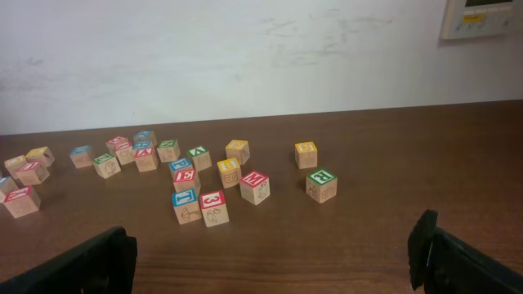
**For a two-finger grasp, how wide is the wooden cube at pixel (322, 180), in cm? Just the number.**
3.8

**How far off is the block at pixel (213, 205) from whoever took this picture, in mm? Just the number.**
328

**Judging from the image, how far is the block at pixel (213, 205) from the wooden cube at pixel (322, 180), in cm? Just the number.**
14.3

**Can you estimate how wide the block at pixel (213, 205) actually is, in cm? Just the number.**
3.0

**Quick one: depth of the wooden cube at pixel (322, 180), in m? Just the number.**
0.347

